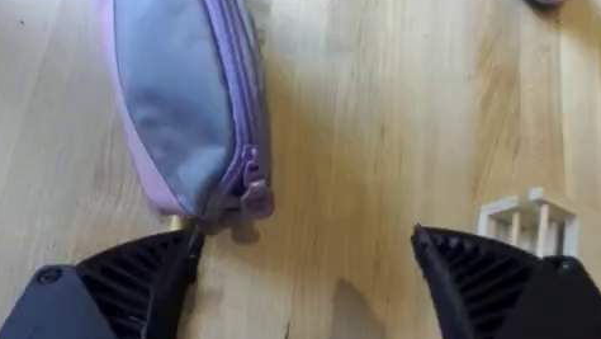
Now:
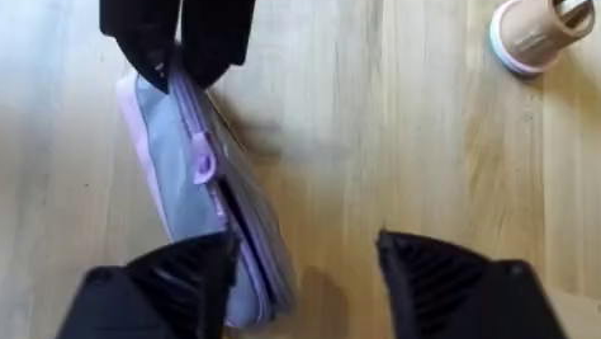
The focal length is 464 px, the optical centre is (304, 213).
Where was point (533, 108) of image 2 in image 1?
[550, 40]
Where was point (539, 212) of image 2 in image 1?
[558, 147]
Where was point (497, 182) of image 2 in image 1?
[512, 107]
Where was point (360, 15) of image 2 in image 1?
out of view
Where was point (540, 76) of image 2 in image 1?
[557, 9]
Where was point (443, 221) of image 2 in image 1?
[450, 138]
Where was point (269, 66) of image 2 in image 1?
out of view
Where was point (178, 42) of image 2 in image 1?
out of view
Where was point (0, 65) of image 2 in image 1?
out of view
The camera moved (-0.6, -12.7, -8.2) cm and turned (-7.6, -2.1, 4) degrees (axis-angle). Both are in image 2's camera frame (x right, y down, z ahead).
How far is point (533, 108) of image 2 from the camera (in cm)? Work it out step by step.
Match in image 1: (550, 40)
Lens distortion: small
Corrected for the turn = (550, 40) rotated by (7.6, 2.1, -4) degrees = (573, -58)
Shift in y = -58 - 108 = -166 px
Pixels from centre = -58 - 213 = -271 px
Depth = (focal length * move down - pixels from centre * move ahead) / shift = (464 * (-12.7) - (-271) * (-8.2)) / (-166) = (-5892.8 - 2222.2) / (-166) = -8115 / (-166) = 48.9 cm
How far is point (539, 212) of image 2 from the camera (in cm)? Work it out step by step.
Match in image 1: (558, 147)
Lens distortion: small
Corrected for the turn = (558, 147) rotated by (7.6, 2.1, -4) degrees = (581, 61)
Shift in y = 61 - 212 = -151 px
Pixels from centre = 61 - 213 = -152 px
Depth = (focal length * move down - pixels from centre * move ahead) / shift = (464 * (-12.7) - (-152) * (-8.2)) / (-151) = (-5892.8 - 1246.4) / (-151) = -7139.2 / (-151) = 47.3 cm
